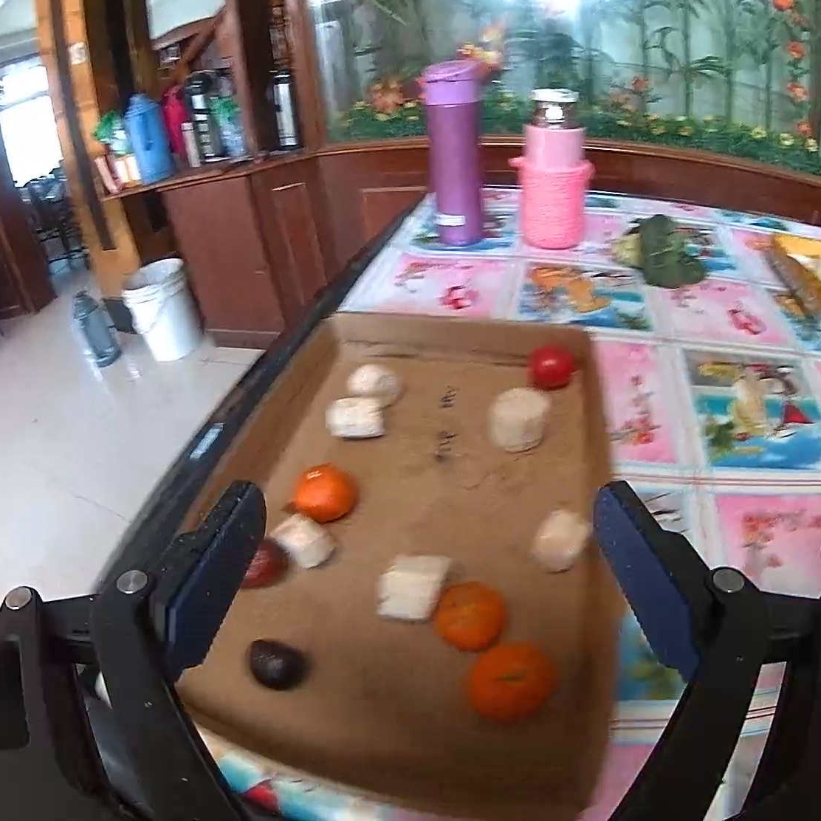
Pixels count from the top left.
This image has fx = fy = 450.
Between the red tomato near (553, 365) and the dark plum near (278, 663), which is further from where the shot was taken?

The red tomato, I'd say.

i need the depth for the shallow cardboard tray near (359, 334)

I'd say 36.3cm.

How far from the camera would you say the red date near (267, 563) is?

It's roughly 20.0cm from the lens.

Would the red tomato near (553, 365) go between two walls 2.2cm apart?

No

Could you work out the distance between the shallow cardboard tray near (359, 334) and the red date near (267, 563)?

Straight line: 20.5cm.

